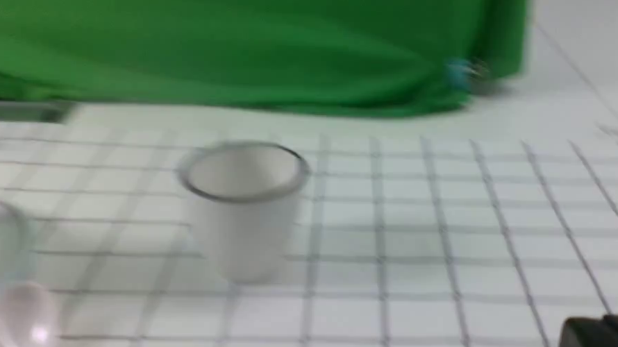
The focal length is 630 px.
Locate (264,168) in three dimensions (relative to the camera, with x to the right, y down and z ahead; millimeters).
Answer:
(-28, -3, 409)

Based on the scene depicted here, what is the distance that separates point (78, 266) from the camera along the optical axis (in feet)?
1.407

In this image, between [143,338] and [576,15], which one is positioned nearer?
[143,338]

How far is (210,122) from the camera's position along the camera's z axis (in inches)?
24.35

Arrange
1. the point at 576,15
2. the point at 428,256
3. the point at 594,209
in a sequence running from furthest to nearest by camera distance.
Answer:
1. the point at 576,15
2. the point at 594,209
3. the point at 428,256

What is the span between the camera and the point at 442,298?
39.1cm

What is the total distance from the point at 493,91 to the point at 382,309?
38.5 centimetres

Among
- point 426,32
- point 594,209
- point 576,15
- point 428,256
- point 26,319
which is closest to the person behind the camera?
point 26,319

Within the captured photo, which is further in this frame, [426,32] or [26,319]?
[426,32]

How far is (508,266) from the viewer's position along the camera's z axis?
41.8 cm

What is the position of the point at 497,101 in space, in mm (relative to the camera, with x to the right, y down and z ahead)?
(201, -77, 662)

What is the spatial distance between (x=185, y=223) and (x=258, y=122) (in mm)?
175

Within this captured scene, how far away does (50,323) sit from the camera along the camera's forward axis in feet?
1.194

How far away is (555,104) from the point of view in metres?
0.654

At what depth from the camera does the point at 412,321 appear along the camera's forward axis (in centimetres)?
37.4

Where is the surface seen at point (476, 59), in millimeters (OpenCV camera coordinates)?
(177, -121, 657)

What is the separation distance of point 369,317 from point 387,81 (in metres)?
0.317

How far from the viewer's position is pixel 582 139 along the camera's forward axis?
584 millimetres

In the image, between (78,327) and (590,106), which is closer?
(78,327)

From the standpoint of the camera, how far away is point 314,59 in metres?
0.629

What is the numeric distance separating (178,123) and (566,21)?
2.006 ft

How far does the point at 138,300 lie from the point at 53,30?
34.4cm

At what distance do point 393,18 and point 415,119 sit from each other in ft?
0.327
